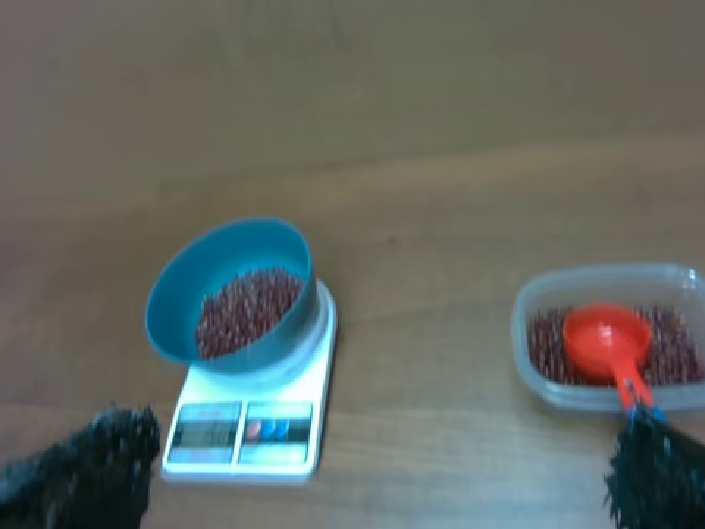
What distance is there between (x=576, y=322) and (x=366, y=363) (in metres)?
0.204

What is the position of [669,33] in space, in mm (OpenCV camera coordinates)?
(341, -250, 482)

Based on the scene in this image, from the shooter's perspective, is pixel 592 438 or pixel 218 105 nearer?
pixel 592 438

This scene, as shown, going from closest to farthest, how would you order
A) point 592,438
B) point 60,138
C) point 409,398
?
point 592,438 < point 409,398 < point 60,138

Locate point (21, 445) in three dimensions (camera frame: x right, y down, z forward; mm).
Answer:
(-359, 197, 546)

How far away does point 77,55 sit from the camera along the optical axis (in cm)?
64.3

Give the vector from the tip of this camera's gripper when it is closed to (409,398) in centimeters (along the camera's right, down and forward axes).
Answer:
(4.6, 9.2, 35.0)

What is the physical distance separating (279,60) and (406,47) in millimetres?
158

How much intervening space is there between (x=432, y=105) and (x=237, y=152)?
30.0 cm

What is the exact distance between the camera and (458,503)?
37.7 cm

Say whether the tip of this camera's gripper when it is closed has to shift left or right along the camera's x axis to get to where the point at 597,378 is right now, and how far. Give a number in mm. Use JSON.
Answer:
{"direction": "right", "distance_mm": 183}

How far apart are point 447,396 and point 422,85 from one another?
37.5 cm

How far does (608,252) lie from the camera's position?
18.92 inches

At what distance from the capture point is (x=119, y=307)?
645 millimetres

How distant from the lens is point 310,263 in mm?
445

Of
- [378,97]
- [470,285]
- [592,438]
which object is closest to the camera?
[592,438]

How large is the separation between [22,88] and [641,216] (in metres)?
0.826

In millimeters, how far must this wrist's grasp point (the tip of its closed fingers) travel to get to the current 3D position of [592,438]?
355

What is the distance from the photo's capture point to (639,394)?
314 millimetres

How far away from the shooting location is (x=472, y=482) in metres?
0.383

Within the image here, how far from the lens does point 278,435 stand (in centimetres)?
44.2

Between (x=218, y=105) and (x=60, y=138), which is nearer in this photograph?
(x=218, y=105)

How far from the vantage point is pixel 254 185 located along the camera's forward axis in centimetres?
73.2

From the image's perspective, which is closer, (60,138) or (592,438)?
(592,438)

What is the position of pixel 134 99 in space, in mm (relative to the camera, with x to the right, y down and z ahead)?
(-300, -228, 680)

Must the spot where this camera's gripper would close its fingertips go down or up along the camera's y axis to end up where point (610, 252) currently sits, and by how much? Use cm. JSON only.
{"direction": "up", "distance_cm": 4.7}

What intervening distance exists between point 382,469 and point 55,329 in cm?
48.7
